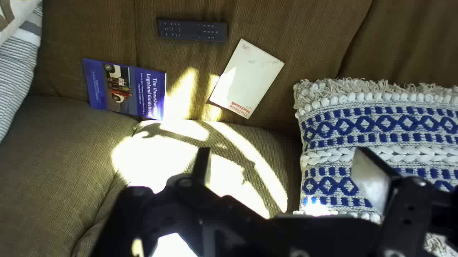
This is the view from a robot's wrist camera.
Judging from the image, the book at (x=126, y=87) is about 23.0 cm long.
Lengthwise, the black remote comes in at around 17.0 cm.
From the viewpoint of this photo, the book at (x=126, y=87) is 74.7 cm away.
